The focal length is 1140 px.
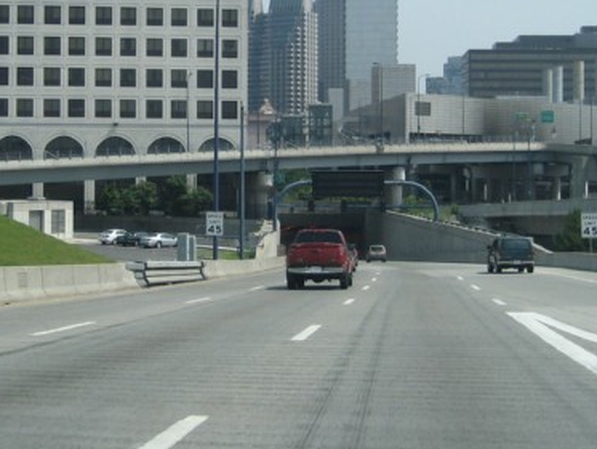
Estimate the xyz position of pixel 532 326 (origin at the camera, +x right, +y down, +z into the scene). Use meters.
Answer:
(4.15, 1.80, 21.03)

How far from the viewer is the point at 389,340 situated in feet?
60.4

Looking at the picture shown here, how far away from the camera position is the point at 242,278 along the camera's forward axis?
52.9 meters

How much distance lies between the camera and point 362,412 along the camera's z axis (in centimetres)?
1087

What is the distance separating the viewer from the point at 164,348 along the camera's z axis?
16626mm

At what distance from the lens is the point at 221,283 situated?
46272 millimetres

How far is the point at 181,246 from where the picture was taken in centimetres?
5013

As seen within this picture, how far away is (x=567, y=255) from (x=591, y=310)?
1658 inches

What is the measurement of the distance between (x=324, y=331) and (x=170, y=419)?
10.1 m

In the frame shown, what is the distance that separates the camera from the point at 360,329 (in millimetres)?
20607

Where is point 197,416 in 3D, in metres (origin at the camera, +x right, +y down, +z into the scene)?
(-0.93, 1.74, 10.45)

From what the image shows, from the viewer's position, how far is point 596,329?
1979 centimetres

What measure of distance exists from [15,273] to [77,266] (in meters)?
4.51

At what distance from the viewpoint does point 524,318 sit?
23.2 meters

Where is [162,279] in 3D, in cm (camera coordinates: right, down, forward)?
(-522, 212, 4350)

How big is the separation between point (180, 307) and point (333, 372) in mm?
14053
